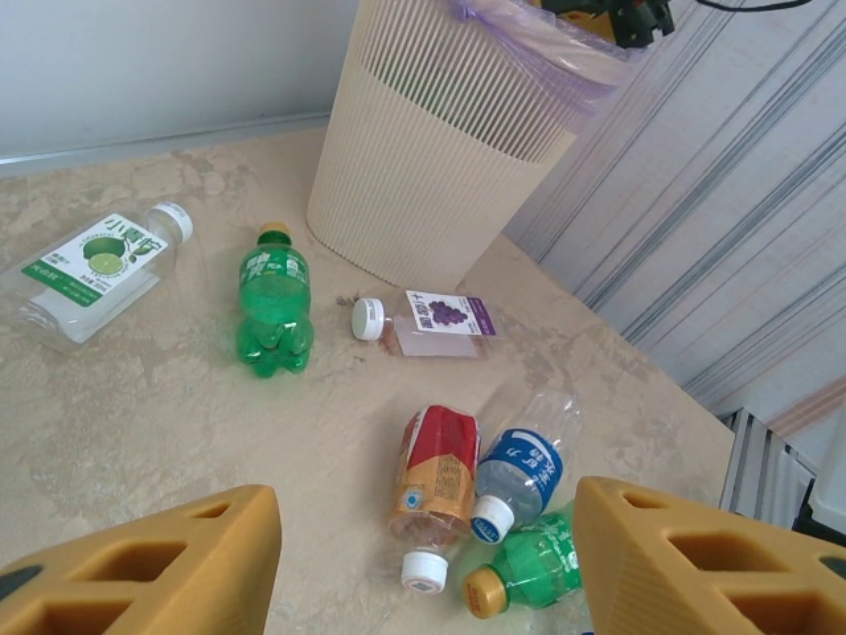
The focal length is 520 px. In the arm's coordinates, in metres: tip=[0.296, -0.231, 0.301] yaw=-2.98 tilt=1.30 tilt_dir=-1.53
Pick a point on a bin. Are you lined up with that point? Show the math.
Bin: pixel (451, 132)
Spot straight below the gripper: below the image
Offset right in the image ≈ 0.062 m
Offset up in the image ≈ 0.383 m
Image right, in the arm's axes = (cos(yaw), sin(yaw)) = (cos(-2.98), sin(-2.98)) = (-0.987, -0.161)
Image up, in the arm's axes = (-sin(yaw), cos(yaw)) = (0.161, -0.987)
Move = offset right · image right + offset up · image up = 0.062 · (-0.987, -0.161) + 0.383 · (0.161, -0.987) = (0.000, -0.388) m
Target = tip + move = (0.296, -0.231) + (0.000, -0.388) = (0.296, -0.619) m
Distance to move = √(0.000² + (-0.388)²) = 0.388 m
Lined up (within 0.02 m)? 0.388 ≥ 0.02, so no
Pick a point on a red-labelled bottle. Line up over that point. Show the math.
Red-labelled bottle: pixel (439, 476)
Spot straight below the gripper: below the image
Offset right in the image ≈ 0.112 m
Offset up in the image ≈ 0.148 m
Image right, in the arm's axes = (cos(yaw), sin(yaw)) = (cos(-2.98), sin(-2.98)) = (-0.987, -0.161)
Image up, in the arm's axes = (-sin(yaw), cos(yaw)) = (0.161, -0.987)
Move = offset right · image right + offset up · image up = 0.112 · (-0.987, -0.161) + 0.148 · (0.161, -0.987) = (-0.087, -0.164) m
Target = tip + move = (0.296, -0.231) + (-0.087, -0.164) = (0.209, -0.395) m
Distance to move = √((-0.087)² + (-0.164)²) = 0.186 m
Lined up already (within 0.02 m)? 0.186 ≥ 0.02, so no
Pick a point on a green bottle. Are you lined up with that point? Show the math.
Green bottle: pixel (274, 298)
Spot straight below the gripper: below the image
Offset right in the image ≈ -0.035 m
Offset up in the image ≈ 0.272 m
Image right, in the arm's axes = (cos(yaw), sin(yaw)) = (cos(-2.98), sin(-2.98)) = (-0.987, -0.161)
Image up, in the arm's axes = (-sin(yaw), cos(yaw)) = (0.161, -0.987)
Move = offset right · image right + offset up · image up = -0.035 · (-0.987, -0.161) + 0.272 · (0.161, -0.987) = (0.078, -0.263) m
Target = tip + move = (0.296, -0.231) + (0.078, -0.263) = (0.374, -0.494) m
Distance to move = √(0.078² + (-0.263)²) = 0.274 m
Lined up (within 0.02 m)? 0.274 ≥ 0.02, so no
